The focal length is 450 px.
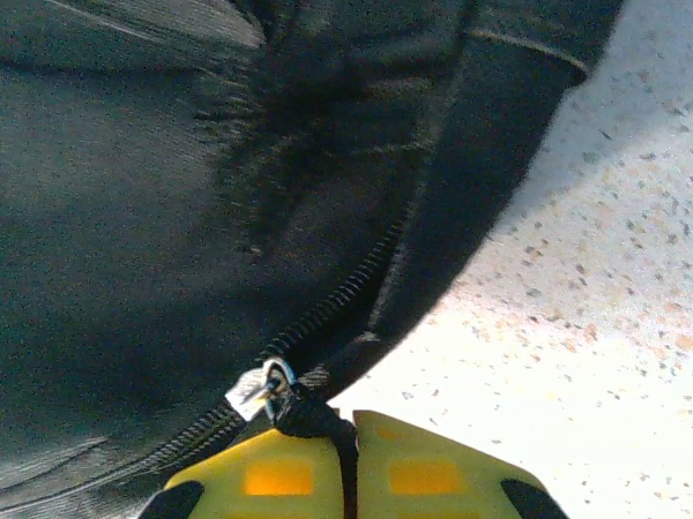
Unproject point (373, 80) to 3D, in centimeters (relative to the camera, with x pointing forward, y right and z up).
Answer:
(13.3, 0.8, 5.3)

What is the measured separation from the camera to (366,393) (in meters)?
0.160

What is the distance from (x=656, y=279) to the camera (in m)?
0.129

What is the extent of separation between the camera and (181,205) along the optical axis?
14.1 cm

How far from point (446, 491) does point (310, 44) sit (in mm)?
124

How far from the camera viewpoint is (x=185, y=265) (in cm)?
13.8

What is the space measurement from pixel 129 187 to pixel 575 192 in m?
0.139

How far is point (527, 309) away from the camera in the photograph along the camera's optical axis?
0.462 ft

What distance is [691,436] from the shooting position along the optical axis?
0.129 m

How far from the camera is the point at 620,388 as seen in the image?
134 millimetres

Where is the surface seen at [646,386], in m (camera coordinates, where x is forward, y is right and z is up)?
(0.131, 0.088, -0.037)

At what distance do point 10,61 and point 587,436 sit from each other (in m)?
0.233

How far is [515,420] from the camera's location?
0.473ft

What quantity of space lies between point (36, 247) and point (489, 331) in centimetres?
15.9

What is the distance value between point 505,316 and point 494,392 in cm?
2.5

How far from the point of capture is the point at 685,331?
5.01 inches

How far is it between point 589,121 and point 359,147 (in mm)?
67

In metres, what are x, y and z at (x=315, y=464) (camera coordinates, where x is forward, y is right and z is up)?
(0.069, -0.005, -0.031)
